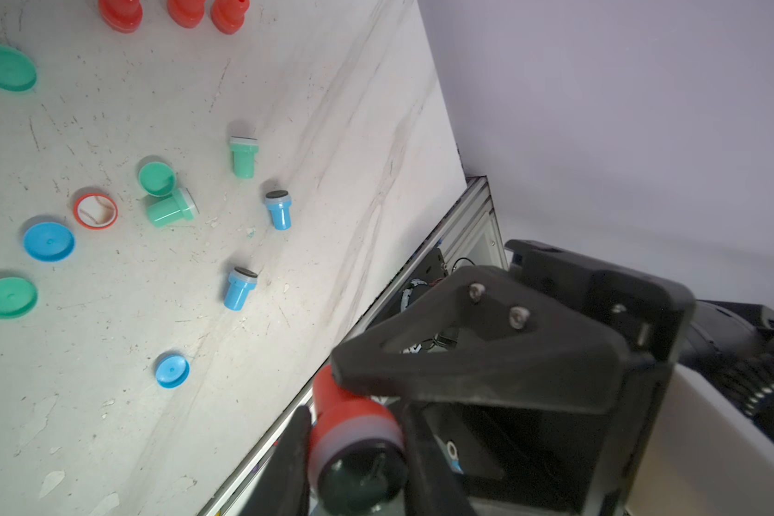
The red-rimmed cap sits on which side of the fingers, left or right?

left

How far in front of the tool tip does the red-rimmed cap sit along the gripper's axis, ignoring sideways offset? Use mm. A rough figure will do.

approximately 157 mm

